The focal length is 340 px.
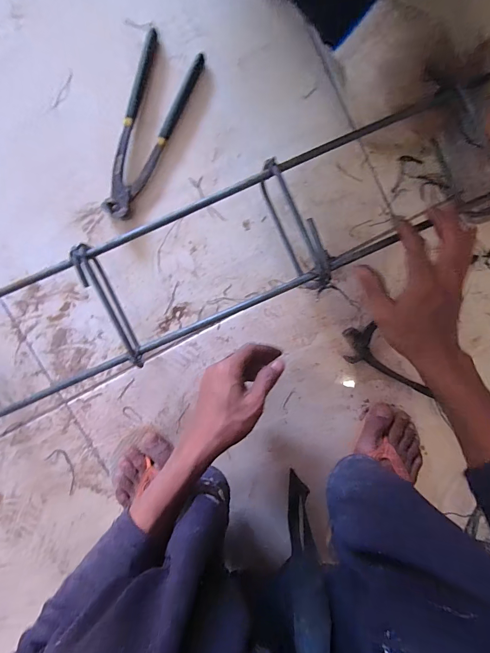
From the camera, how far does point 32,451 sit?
17.81 inches

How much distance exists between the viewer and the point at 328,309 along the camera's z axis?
45.5 cm

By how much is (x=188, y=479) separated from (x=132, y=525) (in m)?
0.061

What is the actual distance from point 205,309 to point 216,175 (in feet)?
0.555

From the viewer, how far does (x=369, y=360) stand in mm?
451

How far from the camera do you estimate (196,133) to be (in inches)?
16.40

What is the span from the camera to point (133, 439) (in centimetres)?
44.0

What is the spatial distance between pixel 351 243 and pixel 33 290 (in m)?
0.411

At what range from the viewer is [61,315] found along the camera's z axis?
1.444ft

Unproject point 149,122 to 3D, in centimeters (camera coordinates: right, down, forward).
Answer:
(-11.5, -24.5, 40.7)

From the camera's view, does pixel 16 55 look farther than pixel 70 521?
No

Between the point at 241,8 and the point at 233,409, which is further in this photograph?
the point at 241,8

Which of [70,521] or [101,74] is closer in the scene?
[101,74]

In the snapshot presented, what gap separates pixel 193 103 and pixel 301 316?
296 millimetres

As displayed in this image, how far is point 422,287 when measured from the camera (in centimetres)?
32.2

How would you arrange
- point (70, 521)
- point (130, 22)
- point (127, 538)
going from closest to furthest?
point (127, 538) < point (130, 22) < point (70, 521)

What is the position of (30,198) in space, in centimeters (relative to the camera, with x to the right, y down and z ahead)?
(-26.6, -15.9, 42.1)

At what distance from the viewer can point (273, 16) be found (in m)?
0.399

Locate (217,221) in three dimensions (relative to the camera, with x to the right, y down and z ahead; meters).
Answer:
(-0.035, -0.134, 0.434)

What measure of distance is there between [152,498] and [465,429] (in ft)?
1.002

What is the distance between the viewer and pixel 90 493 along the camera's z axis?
0.462 meters

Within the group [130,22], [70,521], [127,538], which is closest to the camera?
[127,538]

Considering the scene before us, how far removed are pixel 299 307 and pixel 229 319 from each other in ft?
0.310
